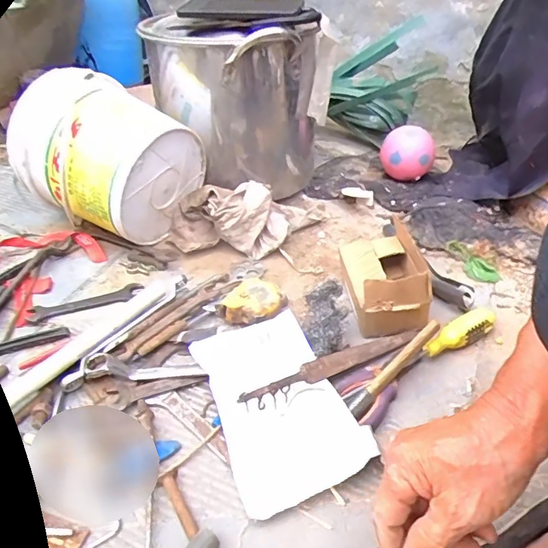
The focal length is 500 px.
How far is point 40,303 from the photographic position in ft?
1.951

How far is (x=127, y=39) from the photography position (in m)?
0.975

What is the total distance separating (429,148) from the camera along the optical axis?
33.17 inches

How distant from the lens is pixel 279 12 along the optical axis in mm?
597

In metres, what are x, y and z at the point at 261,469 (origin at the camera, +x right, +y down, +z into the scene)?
(-0.011, 0.169, 0.430)

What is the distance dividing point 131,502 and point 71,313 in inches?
9.99

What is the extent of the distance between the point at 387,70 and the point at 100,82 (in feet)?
1.910

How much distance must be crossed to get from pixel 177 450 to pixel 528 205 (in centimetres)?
60.1

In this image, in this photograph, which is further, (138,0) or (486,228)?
(138,0)

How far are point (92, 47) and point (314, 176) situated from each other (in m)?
0.504

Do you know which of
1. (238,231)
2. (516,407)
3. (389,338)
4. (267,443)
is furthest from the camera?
(238,231)

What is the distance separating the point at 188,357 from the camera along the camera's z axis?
1.791 ft

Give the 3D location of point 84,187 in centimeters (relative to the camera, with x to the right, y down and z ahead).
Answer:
(-23.1, -10.5, 60.3)

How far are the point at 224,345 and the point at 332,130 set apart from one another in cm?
62.5

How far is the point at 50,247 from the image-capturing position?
662mm

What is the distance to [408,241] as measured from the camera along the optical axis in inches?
24.95

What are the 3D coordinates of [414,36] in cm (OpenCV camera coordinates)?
(25.8, -43.7, 91.0)

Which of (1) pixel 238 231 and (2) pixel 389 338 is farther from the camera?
(1) pixel 238 231

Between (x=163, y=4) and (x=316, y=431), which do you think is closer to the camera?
(x=316, y=431)

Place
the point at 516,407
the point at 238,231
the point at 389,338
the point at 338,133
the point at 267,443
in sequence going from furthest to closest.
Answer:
1. the point at 338,133
2. the point at 238,231
3. the point at 389,338
4. the point at 267,443
5. the point at 516,407

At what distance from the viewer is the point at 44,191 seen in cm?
67.1

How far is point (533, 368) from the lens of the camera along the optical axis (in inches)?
11.63

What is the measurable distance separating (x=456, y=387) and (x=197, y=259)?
36.5 cm
